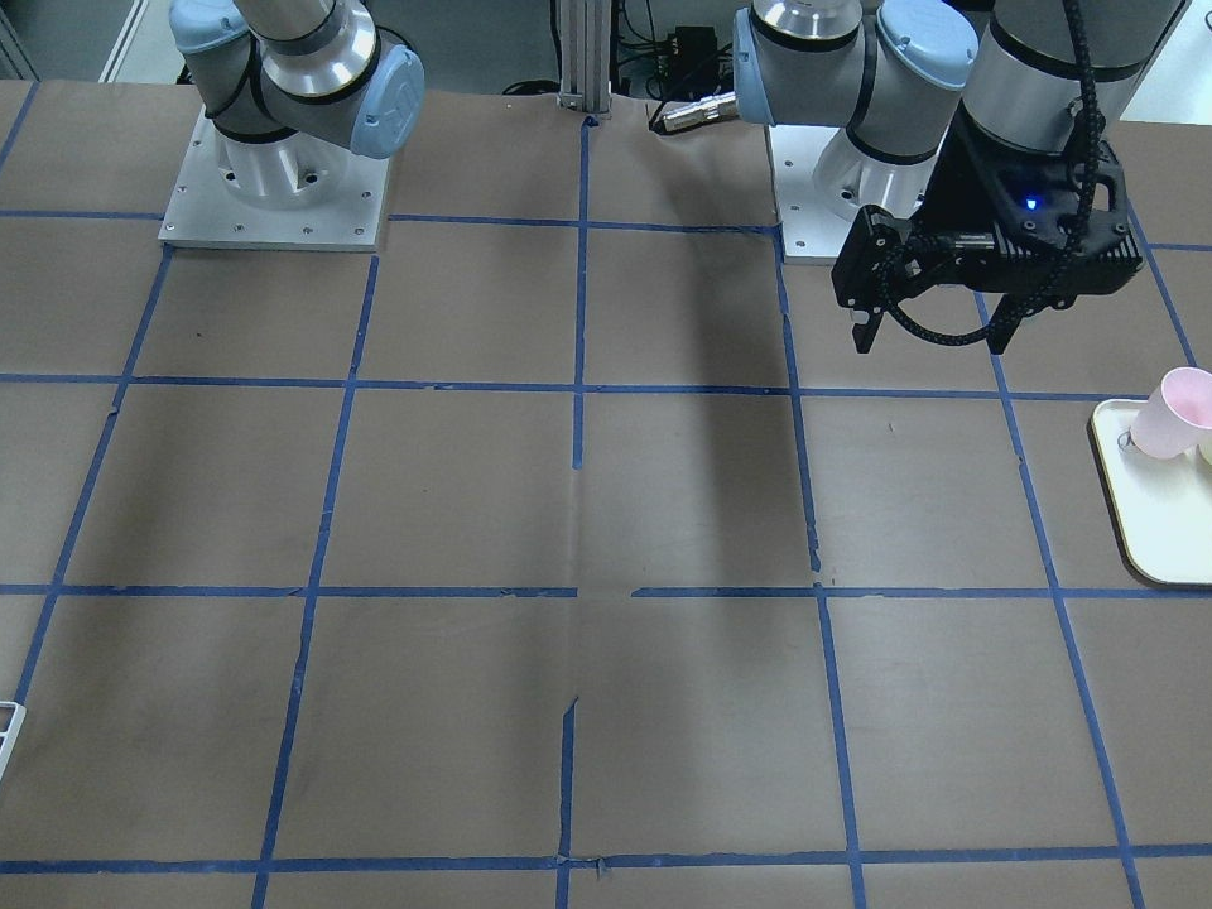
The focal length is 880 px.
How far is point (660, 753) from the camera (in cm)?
77.8
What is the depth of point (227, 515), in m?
0.871
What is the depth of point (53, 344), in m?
0.960
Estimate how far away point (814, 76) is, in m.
0.930
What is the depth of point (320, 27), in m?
0.792
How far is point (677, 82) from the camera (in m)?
2.196
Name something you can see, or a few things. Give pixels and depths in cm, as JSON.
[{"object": "cream plastic tray", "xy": [1170, 513], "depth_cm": 92.2}, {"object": "pink plastic cup", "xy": [1186, 403], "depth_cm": 94.2}]
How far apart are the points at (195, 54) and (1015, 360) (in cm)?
94.9
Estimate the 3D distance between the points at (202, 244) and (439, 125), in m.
0.336
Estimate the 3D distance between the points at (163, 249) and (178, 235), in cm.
2.4
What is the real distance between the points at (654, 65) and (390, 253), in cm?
146.2
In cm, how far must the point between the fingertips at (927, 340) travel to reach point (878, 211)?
12.0
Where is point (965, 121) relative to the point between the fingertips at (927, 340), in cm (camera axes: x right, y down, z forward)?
-2.5, -9.4, -14.1
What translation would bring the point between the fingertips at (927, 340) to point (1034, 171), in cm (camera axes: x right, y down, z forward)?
0.2, -6.2, -16.1
